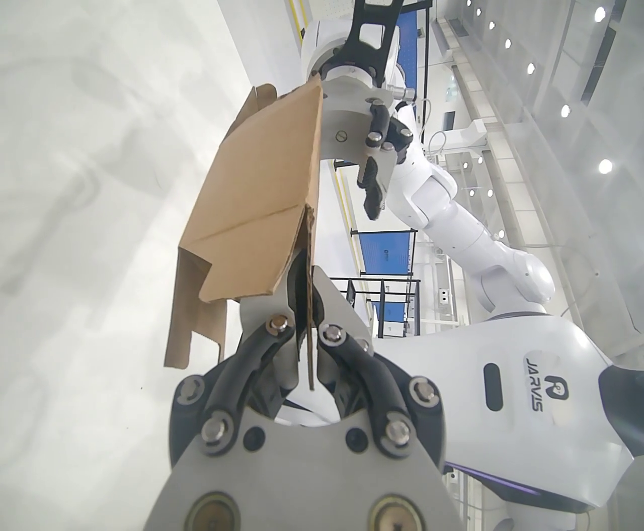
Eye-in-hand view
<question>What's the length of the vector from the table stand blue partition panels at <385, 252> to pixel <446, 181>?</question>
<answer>148.8 inches</answer>
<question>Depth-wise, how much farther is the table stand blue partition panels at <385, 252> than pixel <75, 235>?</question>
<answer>150.4 inches</answer>
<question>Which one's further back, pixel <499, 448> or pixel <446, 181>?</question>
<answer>Pixel <446, 181></answer>
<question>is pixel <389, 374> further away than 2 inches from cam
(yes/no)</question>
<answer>Yes</answer>
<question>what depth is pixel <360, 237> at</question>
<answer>158.8 inches</answer>
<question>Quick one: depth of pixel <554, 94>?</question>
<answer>133.8 inches</answer>
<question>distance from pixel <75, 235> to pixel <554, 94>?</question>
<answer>233.0 inches</answer>
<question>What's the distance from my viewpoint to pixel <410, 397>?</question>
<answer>2.7 inches</answer>
